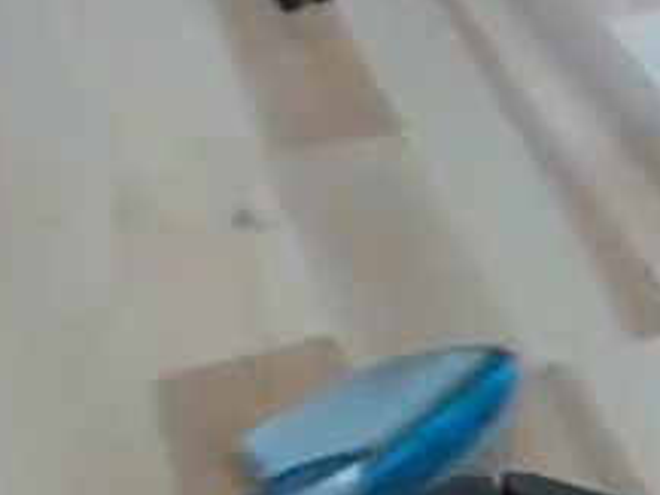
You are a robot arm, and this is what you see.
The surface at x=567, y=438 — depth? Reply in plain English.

From where the picture was taken, the surface at x=567, y=438 is about 225 mm away.

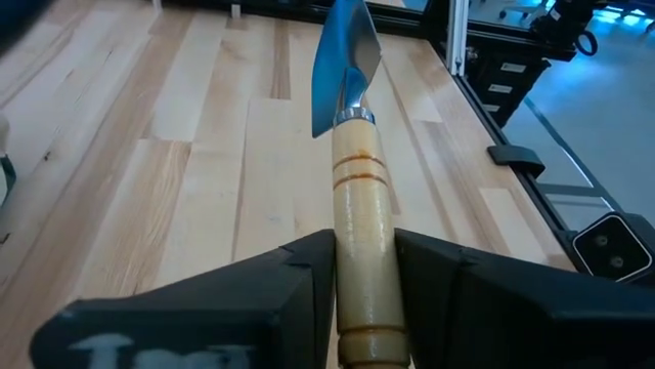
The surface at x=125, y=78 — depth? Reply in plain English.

From where the picture was taken, the surface at x=125, y=78 is about 335 mm away.

